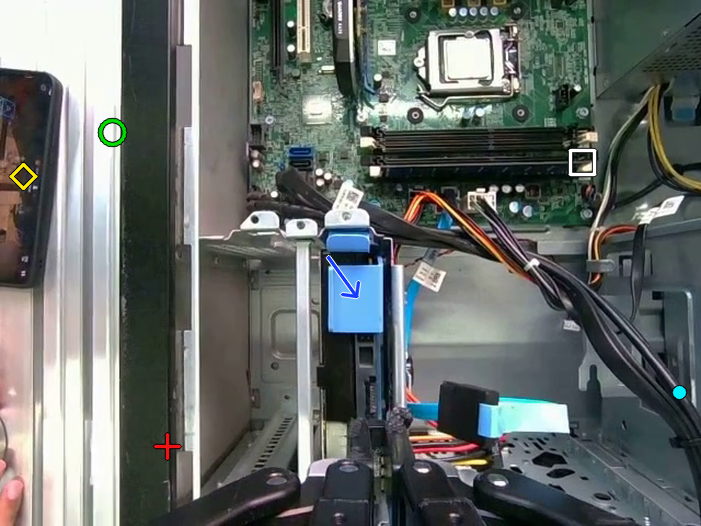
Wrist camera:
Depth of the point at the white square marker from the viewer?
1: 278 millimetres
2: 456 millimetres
1: 278 millimetres
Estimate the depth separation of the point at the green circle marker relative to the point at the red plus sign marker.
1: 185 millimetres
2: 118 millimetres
1: 185 millimetres
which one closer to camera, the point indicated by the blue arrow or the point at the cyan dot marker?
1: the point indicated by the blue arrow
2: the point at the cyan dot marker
1: the point indicated by the blue arrow
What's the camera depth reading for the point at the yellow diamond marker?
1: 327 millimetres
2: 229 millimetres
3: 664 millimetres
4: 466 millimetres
1: 327 millimetres
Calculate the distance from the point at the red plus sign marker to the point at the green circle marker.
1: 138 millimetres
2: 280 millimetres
2: 280 millimetres
